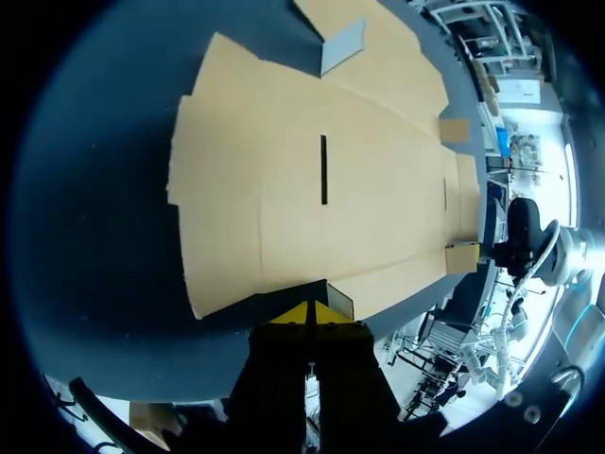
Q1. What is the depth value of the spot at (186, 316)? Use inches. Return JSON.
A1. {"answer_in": 3.4}

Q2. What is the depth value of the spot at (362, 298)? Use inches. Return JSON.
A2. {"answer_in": 5.8}

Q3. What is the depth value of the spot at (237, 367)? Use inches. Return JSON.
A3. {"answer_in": 4.2}

